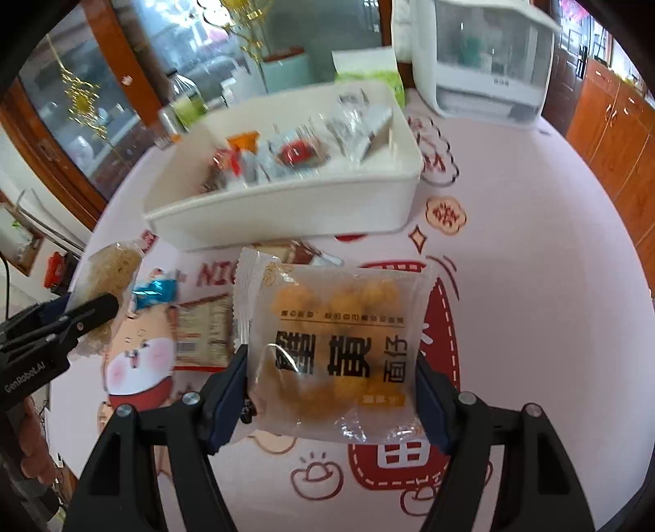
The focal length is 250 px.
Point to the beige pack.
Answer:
(110, 282)

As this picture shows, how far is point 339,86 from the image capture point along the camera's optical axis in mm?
290

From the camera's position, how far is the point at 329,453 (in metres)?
0.17

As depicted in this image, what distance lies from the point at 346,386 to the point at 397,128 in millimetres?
275

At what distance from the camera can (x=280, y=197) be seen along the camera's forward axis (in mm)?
203

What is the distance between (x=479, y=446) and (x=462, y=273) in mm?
199

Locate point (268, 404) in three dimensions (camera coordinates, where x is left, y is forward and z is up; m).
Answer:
(0.025, 0.093, -0.050)

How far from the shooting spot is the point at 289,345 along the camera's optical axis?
9.8cm

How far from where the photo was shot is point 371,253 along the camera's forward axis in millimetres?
245

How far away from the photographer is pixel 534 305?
0.617 feet

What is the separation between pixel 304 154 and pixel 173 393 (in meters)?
0.30

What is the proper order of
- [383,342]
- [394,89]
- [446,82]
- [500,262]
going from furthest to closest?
[394,89]
[446,82]
[500,262]
[383,342]

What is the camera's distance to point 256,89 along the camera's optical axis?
0.39m

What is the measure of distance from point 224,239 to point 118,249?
0.14 meters

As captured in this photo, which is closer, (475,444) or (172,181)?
(475,444)

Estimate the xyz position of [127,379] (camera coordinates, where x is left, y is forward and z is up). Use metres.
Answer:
(0.255, 0.224, -0.125)

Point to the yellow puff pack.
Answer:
(336,348)

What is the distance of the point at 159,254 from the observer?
0.30m

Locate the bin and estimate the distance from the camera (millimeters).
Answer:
(286, 213), 223 millimeters

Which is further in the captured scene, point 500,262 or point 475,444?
point 500,262
